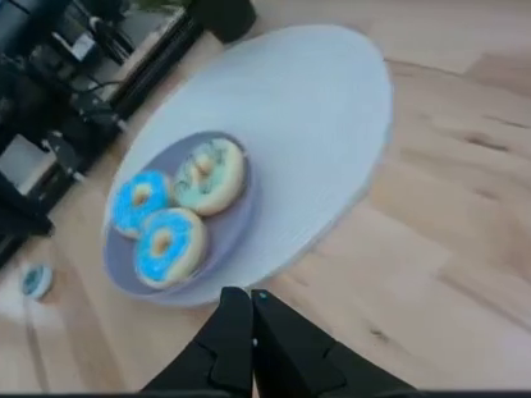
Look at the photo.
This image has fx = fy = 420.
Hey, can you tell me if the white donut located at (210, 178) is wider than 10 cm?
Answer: No
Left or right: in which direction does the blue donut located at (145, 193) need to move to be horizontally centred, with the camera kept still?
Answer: Right
